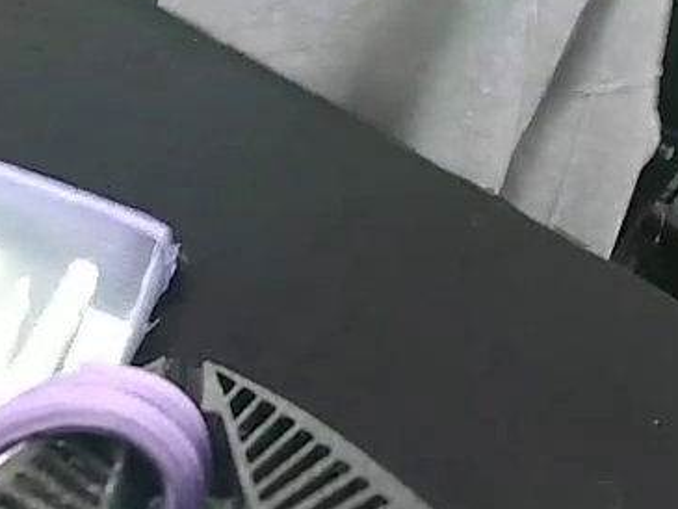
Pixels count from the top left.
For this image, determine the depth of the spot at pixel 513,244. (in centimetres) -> 43.4
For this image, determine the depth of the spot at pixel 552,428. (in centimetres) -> 33.3
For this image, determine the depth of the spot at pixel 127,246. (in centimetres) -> 32.1
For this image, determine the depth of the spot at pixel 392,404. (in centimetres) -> 31.4
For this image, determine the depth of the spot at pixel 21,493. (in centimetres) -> 9.9
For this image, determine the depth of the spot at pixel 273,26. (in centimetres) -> 53.4
